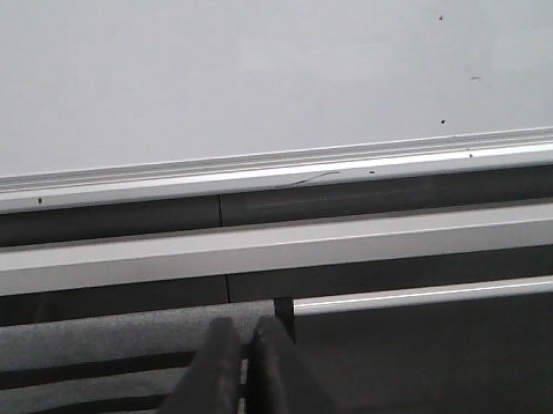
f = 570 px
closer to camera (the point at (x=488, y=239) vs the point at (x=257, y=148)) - The point at (x=257, y=148).
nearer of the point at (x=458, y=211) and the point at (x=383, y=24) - The point at (x=383, y=24).
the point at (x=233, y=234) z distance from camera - 0.313 meters.
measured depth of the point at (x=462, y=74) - 0.268 meters.
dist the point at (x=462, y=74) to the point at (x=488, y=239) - 0.103 meters.
